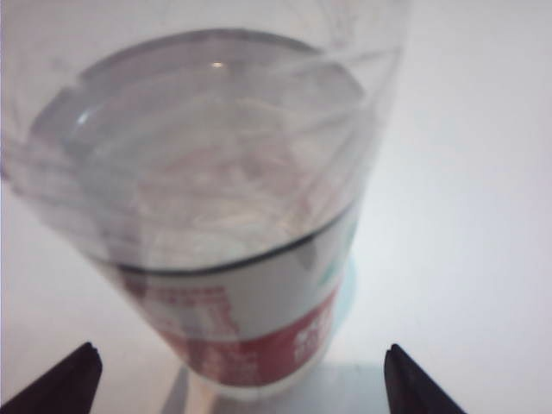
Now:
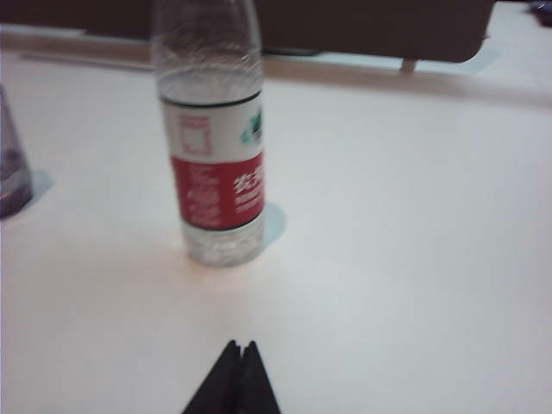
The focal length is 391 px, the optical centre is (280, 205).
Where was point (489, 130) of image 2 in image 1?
out of view
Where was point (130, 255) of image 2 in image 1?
hidden
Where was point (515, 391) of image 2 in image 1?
out of view
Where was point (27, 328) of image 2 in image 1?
out of view
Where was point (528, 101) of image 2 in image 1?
out of view
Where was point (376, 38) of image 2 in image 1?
out of view
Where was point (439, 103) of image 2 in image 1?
out of view
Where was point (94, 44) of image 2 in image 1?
out of view
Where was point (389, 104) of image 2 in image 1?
out of view
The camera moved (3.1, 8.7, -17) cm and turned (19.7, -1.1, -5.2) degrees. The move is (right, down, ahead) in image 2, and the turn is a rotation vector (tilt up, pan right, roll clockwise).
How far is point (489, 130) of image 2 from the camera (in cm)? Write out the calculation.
Match in image 1: out of view, so can't triangulate
Depth ≈ 48.7 cm
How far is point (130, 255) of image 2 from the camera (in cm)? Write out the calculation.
Match in image 1: hidden, so can't triangulate
Depth ≈ 31.0 cm
